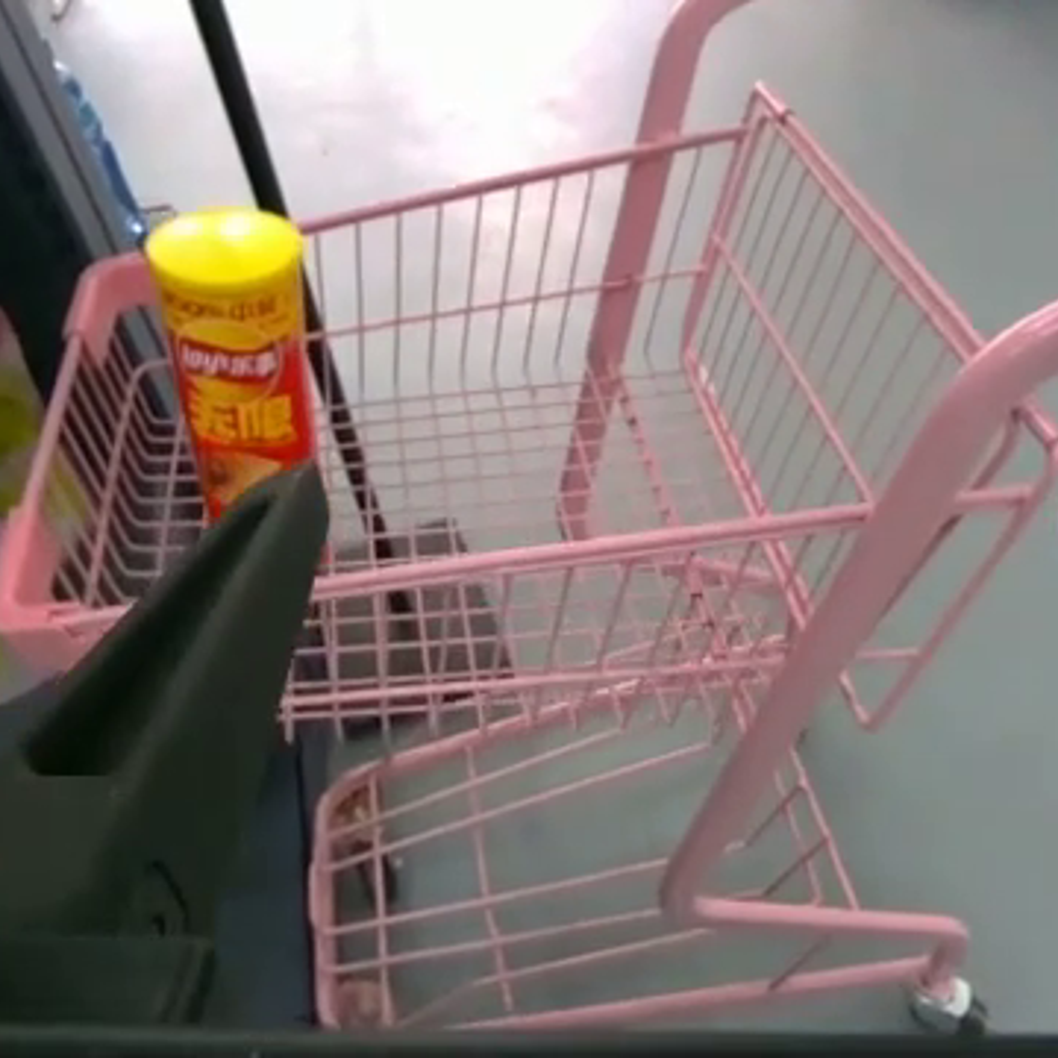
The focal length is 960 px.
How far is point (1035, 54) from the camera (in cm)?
261.4
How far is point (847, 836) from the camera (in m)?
1.073
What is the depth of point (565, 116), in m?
2.375
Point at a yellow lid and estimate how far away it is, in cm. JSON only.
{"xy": [218, 248], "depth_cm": 44.4}
